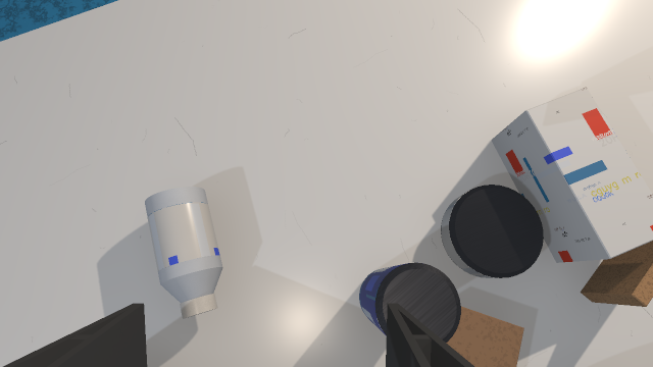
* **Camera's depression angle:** 76 degrees
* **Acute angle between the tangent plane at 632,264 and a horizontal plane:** 90 degrees
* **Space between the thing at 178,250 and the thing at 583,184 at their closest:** 29.2 cm
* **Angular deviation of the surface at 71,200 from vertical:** 90 degrees
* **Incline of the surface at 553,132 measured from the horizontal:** 0 degrees
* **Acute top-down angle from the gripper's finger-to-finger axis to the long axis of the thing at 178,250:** 73 degrees
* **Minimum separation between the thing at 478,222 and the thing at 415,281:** 4.5 cm
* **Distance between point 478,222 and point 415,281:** 13.8 cm
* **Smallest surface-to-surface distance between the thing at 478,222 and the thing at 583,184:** 1.0 cm
